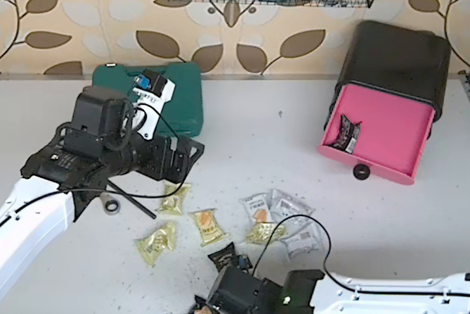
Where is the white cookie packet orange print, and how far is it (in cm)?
(258, 205), 99.3 cm
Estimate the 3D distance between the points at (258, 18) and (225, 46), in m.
0.114
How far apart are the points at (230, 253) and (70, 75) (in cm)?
60.4
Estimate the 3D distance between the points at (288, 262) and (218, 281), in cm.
28.0
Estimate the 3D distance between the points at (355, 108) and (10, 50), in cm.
78.9
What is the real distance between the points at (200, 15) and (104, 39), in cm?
23.2
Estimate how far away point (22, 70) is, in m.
1.253
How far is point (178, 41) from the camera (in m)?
1.192
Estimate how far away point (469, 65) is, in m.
1.243
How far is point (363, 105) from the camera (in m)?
0.981
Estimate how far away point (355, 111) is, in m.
0.986
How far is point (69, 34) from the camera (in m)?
1.173
